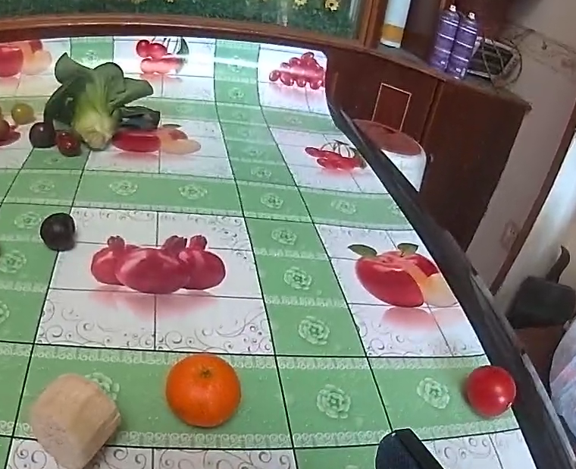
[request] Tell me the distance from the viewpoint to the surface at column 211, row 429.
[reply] 20.6 cm
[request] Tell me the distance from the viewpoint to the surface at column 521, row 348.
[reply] 30.8 cm
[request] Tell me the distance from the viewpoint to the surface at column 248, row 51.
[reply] 59.6 cm
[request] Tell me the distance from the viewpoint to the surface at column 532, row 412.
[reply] 26.2 cm
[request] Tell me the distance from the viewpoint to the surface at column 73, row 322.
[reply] 23.8 cm
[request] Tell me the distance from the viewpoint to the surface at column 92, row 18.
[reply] 110.6 cm
